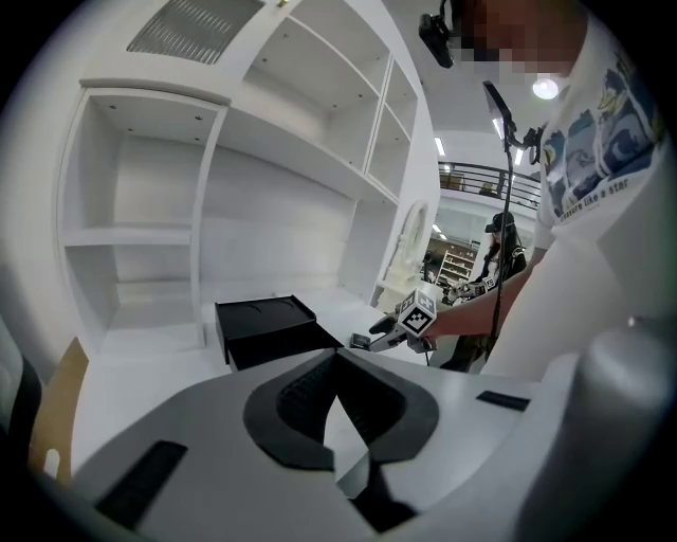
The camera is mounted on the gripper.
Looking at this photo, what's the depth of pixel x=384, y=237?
It's roughly 72.1 cm from the lens.
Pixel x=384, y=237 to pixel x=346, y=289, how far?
Approximately 35.4 cm.
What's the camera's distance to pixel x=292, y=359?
8.8 cm from the camera.
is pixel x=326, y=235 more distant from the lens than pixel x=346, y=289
no
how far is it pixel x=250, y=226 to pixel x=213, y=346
approx 38.8 cm
